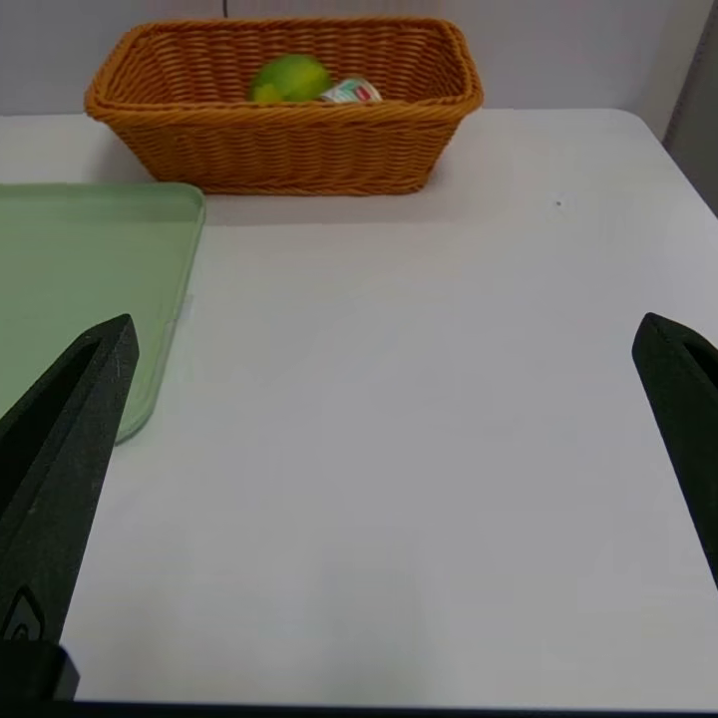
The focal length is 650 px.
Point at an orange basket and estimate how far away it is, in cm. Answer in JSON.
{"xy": [213, 141], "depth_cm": 47.4}
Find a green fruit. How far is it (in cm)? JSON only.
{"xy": [293, 78], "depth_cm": 52.3}
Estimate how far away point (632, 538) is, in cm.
30.5
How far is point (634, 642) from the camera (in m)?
0.271
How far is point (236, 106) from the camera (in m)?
0.445
